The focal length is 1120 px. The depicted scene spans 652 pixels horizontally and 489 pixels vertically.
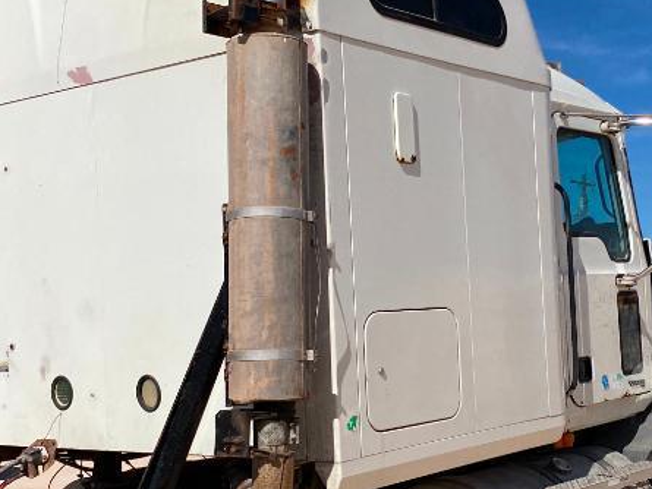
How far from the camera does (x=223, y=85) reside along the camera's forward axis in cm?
435

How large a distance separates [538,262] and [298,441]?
1746mm

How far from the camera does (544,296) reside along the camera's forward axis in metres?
5.19

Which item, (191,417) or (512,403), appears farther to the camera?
(512,403)

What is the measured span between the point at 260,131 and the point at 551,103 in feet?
7.11

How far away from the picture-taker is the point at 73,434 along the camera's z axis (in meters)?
4.77

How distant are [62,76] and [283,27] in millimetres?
1278

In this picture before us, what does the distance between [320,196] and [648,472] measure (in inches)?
106

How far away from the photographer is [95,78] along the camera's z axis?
187 inches

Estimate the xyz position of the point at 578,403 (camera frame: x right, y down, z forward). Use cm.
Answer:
(124, 78, 545)

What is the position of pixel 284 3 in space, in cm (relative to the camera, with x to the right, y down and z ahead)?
(-15, -89, 414)

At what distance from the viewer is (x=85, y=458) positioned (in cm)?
525

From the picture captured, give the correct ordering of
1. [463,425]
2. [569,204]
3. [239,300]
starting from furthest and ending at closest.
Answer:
[569,204] > [463,425] > [239,300]

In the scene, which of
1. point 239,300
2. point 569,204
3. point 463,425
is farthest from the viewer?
point 569,204

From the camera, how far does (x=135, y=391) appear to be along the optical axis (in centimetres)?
456

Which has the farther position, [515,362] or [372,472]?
[515,362]

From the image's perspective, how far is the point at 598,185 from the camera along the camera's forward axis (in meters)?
6.12

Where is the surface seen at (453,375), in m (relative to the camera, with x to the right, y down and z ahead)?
(0.52, 0.54, 4.58)

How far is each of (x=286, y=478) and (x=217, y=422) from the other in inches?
12.4

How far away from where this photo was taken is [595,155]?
612 centimetres

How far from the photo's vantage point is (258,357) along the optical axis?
12.6ft

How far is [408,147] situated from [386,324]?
0.73 m

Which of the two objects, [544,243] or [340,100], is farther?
[544,243]
